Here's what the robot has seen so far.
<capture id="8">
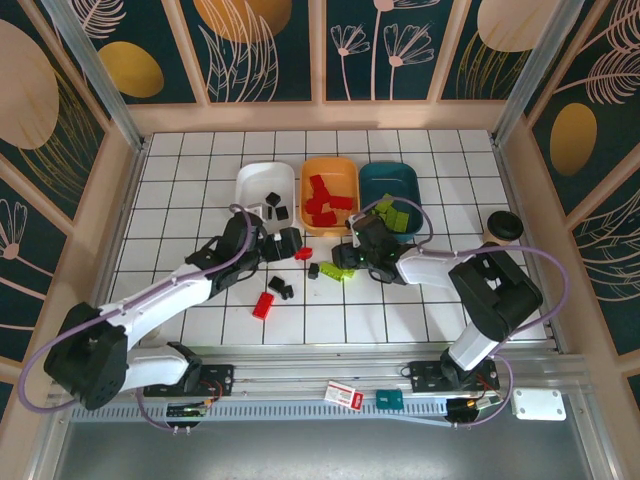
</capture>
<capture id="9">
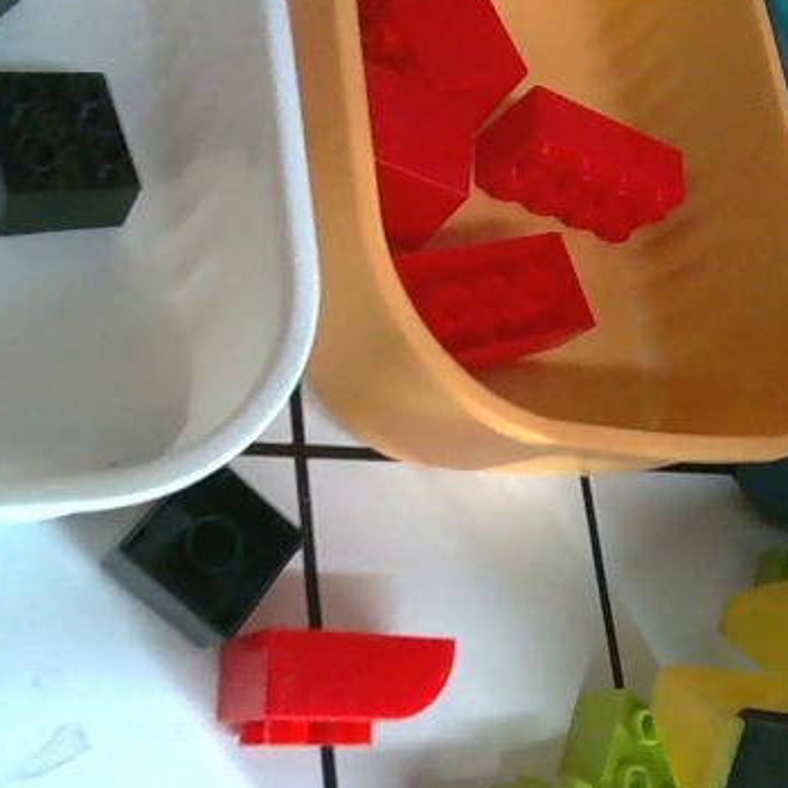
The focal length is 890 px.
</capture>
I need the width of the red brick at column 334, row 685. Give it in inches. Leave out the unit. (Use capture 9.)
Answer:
1.0
